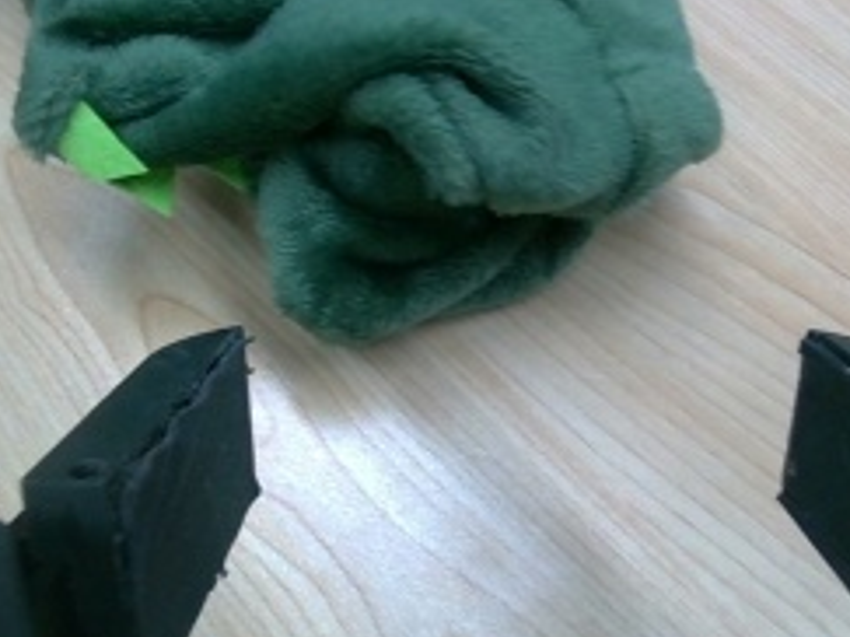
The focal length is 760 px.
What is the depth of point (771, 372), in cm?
17.3
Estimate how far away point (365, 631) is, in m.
0.14
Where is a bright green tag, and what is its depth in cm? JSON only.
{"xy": [99, 145], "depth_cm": 13.5}
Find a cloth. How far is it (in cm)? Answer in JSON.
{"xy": [362, 82], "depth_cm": 12.4}
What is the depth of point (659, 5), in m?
0.16
